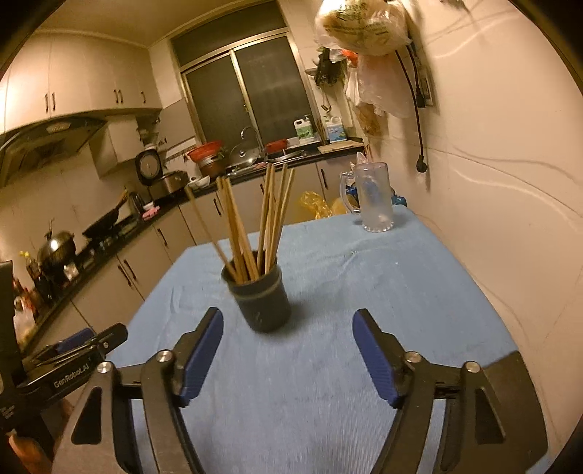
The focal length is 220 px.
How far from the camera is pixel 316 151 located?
147.9 centimetres

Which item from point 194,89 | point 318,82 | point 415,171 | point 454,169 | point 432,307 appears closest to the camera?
point 432,307

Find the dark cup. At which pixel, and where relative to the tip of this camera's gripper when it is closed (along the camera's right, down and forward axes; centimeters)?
[263,303], offset (-3.2, 3.1, 16.4)

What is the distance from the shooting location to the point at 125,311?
92.4cm

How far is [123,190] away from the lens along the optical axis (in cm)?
152.2

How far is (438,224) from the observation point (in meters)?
0.594

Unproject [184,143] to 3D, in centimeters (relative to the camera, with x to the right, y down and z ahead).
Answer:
(-98.6, -103.3, 179.8)

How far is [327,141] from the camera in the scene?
1.667 metres

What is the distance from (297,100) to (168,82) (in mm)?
1286

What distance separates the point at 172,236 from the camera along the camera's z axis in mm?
1451

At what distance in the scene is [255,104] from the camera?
1.702 meters

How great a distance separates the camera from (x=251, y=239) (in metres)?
0.626

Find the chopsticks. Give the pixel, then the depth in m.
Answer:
[263, 226], 0.314 m

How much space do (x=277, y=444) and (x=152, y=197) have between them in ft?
6.063

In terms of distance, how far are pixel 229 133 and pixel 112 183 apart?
1.162 m

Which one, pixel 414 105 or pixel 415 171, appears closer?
pixel 414 105

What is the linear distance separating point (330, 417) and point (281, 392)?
68 mm

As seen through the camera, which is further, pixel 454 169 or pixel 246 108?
pixel 246 108

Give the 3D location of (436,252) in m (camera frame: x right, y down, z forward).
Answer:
(0.285, 0.001, 0.360)
